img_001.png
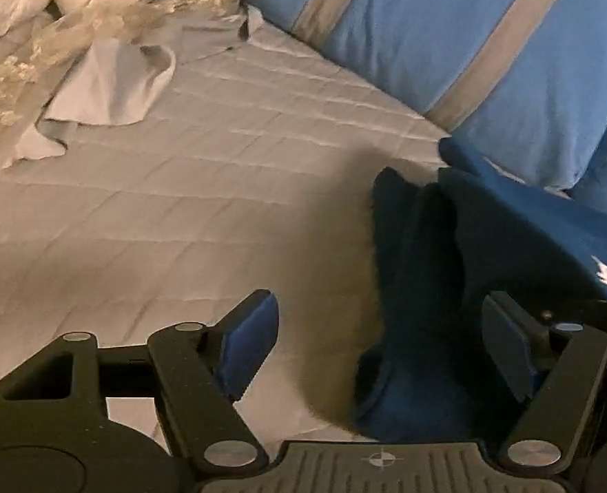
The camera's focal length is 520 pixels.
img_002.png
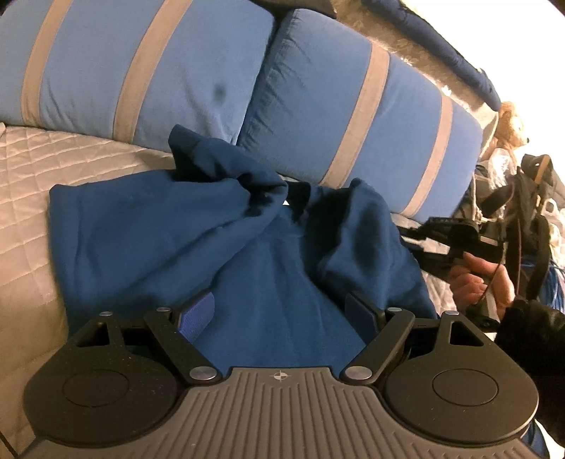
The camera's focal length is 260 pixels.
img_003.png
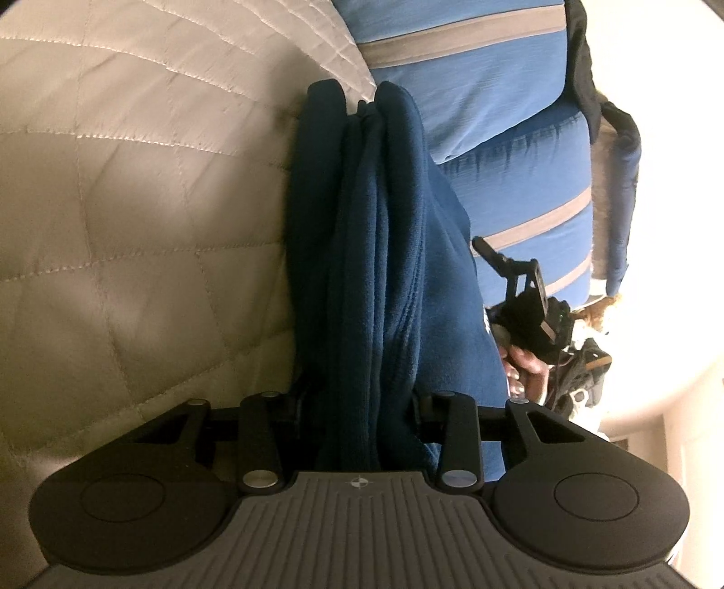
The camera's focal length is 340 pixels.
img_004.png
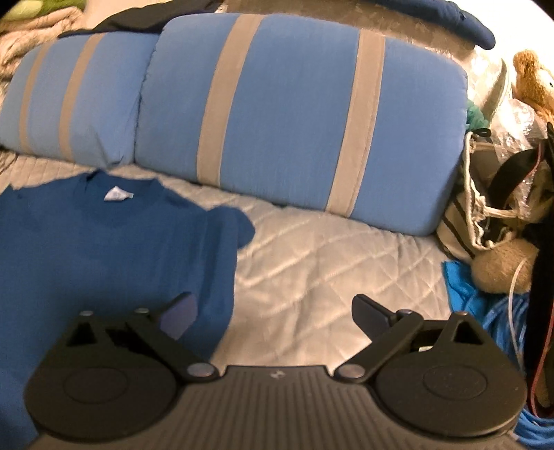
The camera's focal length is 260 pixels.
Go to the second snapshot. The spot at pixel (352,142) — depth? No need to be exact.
I'd estimate 406 mm.
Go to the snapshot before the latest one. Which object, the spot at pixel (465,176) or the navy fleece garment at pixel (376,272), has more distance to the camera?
The more distant is the spot at pixel (465,176).
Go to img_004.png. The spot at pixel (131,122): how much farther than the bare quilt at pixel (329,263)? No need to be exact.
The spot at pixel (131,122) is farther by 113 mm.
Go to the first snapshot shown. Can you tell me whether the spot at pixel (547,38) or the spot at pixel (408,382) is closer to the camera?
Should be the spot at pixel (408,382).
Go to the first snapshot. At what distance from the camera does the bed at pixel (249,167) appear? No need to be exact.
Approximately 373 mm.
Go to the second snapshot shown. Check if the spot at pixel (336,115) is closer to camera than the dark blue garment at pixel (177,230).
No
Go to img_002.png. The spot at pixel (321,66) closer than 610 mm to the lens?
Yes
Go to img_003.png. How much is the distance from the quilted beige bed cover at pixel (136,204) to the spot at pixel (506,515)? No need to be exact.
Estimated: 122 mm.
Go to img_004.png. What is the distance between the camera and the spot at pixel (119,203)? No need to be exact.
Roughly 346 mm.
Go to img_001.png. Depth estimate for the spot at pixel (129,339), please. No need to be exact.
I'd estimate 239 mm.
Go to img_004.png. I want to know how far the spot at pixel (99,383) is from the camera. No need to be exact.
About 43 mm from the camera.
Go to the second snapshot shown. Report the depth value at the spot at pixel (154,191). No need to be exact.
The depth is 257 mm.
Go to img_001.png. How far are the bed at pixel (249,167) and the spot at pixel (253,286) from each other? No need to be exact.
Close to 113 mm.
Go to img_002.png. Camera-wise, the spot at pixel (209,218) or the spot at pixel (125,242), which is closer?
It's the spot at pixel (125,242).
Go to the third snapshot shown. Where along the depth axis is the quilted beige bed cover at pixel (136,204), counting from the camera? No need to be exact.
It's 84 mm away.
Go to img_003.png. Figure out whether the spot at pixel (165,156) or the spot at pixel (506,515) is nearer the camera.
It looks like the spot at pixel (506,515) is nearer.
